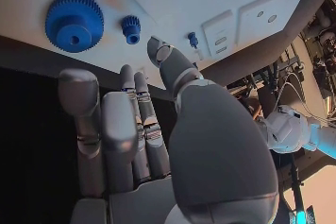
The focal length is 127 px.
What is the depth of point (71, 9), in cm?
7.6
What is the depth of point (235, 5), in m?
0.156
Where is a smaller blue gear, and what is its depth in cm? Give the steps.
Location: (131, 27)
Edge pixels: (130, 15), (130, 43)
Size in pixels = 43 − 15 = 28 px
True size ≈ 2.7 cm
Depth = focal length × true size / size in pixels = 127 × 2.7 / 28 = 12.2 cm
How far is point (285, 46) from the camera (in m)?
0.388
